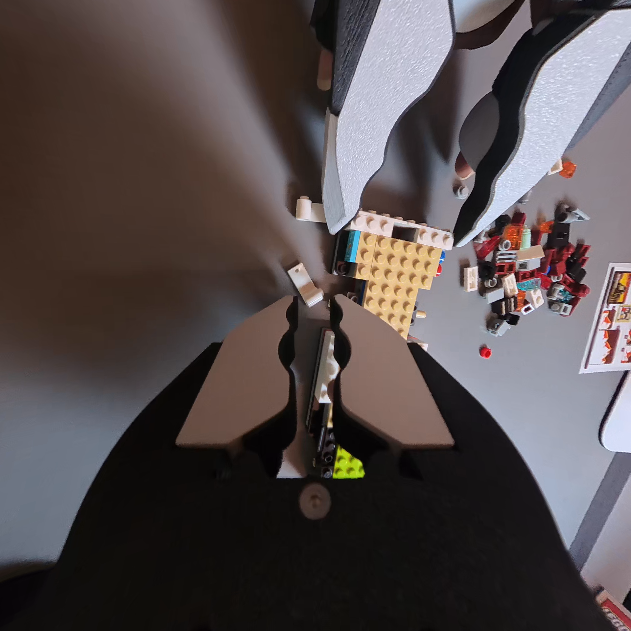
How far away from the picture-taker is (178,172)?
12.6 centimetres

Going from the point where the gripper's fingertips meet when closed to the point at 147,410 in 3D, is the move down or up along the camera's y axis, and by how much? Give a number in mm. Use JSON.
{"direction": "down", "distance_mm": 34}

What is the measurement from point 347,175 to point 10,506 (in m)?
0.23

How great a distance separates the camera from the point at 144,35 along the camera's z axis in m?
0.11

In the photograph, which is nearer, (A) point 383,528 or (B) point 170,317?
(A) point 383,528

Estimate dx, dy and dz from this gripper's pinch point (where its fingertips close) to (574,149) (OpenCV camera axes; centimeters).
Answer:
(18.0, -10.7, 3.9)

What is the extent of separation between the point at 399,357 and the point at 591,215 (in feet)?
0.76

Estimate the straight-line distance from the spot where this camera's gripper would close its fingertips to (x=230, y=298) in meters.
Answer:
0.05

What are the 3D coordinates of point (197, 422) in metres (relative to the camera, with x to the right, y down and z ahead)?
(-0.030, 0.027, 0.068)

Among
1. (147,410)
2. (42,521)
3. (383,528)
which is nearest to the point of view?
(383,528)

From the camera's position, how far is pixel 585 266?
211 millimetres

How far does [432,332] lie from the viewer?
0.19 meters

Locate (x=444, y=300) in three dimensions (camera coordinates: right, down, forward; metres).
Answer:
(0.089, -0.011, 0.183)

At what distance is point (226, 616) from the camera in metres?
0.04

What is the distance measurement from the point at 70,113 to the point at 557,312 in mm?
316

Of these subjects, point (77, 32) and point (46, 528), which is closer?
point (77, 32)

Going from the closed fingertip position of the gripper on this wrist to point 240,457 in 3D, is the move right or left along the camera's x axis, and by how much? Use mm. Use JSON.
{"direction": "left", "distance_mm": 17}

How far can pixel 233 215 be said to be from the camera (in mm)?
136

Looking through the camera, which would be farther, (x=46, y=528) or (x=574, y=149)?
(x=574, y=149)

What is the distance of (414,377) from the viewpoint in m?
0.08

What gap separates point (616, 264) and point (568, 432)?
15.9 cm

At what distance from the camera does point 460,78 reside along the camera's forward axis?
5.98 inches

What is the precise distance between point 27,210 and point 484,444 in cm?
18.8

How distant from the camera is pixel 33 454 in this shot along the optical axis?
13.5 centimetres

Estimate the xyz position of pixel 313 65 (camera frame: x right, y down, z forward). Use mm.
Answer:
(-1, -124, 131)

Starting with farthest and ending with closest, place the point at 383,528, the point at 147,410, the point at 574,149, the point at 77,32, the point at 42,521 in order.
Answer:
the point at 574,149, the point at 42,521, the point at 77,32, the point at 147,410, the point at 383,528
